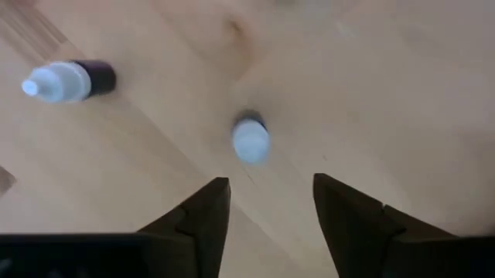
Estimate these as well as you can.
**The dark-bodied bottle @ x=68, y=80: left or right of the hand?
a) right
b) left**
b)

**Up or down relative to the camera picture to get the arm pointing at the dark-bodied bottle @ x=68, y=80?
a) down
b) up**
b)

